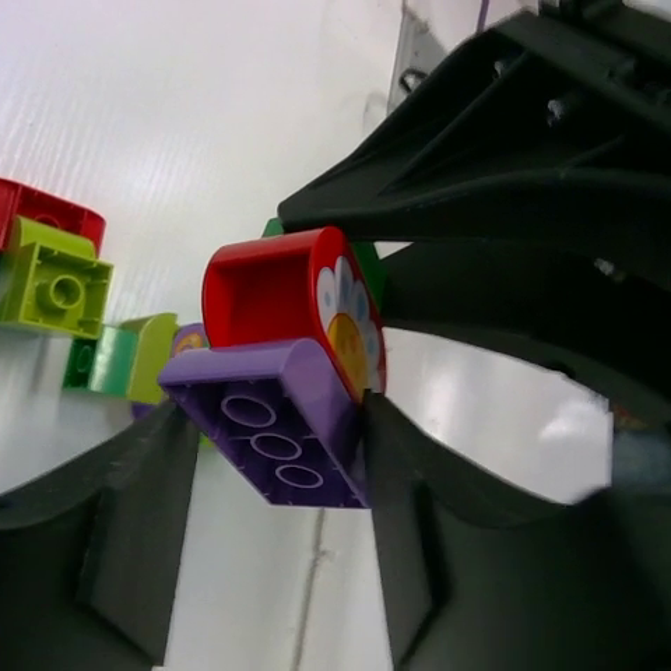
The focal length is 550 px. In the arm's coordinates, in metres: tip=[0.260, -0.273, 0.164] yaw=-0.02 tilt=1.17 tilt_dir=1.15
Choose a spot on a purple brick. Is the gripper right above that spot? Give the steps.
Purple brick: at (270, 420)
Where the gripper would land: (278, 404)
Gap right in the image: about -0.017 m
Gap up in the image: about -0.004 m
Image right, in the arm's axes = (cos(yaw), sin(yaw)) = (cos(-0.02), sin(-0.02)) = (1.000, -0.020)
Image up, in the arm's axes = (-sin(yaw), cos(yaw)) = (0.020, 1.000)
Move = gap right * image right + gap up * image up = -0.017 * (1.000, -0.020) + (-0.004) * (0.020, 1.000) = (-0.017, -0.004) m
Goal = tip + move = (0.260, -0.273) + (-0.017, -0.004) = (0.243, -0.277) m
Length of the move = sqrt((-0.017)^2 + (-0.004)^2) = 0.017 m
Lined up (within 0.02 m)? 0.017 < 0.02, so yes
